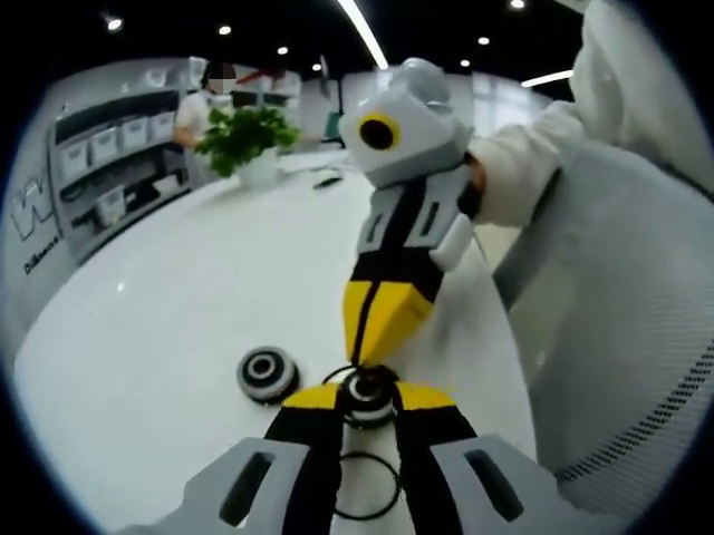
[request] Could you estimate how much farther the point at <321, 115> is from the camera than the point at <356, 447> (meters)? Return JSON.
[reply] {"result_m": 4.112}
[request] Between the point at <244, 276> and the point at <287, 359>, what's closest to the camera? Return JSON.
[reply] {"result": "point at <287, 359>"}
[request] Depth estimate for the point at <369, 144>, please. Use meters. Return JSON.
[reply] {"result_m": 0.139}
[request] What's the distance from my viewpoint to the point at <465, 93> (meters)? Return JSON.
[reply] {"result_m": 3.546}
